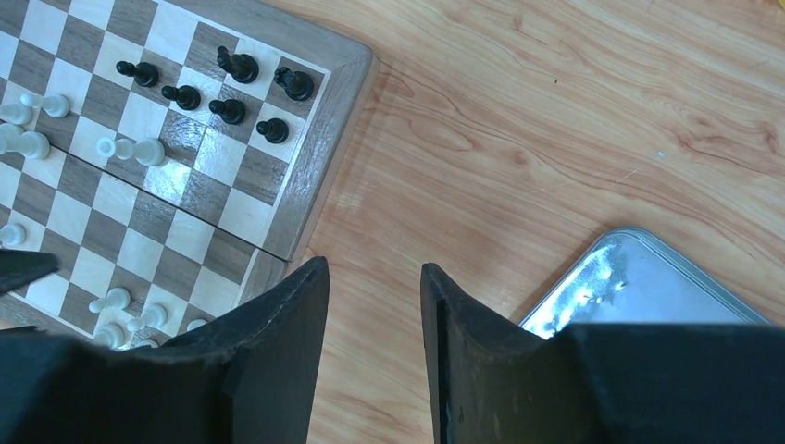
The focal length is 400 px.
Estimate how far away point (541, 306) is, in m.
0.26
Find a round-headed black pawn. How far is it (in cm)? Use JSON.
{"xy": [183, 94], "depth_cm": 24.9}
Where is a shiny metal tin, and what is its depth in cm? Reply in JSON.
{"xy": [633, 282], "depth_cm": 24.7}
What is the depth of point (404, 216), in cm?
26.9
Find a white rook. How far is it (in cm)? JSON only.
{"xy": [145, 150], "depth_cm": 25.6}
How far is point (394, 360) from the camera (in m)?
0.28
